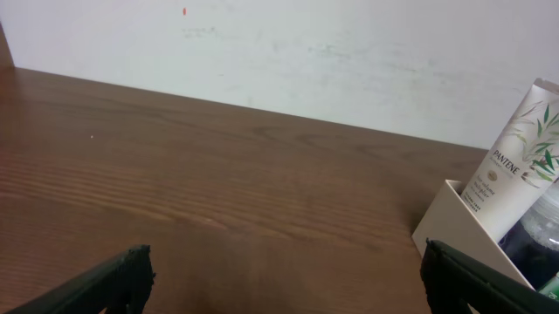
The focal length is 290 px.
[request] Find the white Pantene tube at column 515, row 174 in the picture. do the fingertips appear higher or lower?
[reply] lower
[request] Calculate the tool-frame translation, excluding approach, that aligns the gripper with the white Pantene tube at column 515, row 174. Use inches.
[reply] 7.8 inches right / 1.8 inches down
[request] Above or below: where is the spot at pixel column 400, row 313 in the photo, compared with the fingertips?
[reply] below
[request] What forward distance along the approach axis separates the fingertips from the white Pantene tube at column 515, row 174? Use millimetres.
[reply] 137 millimetres
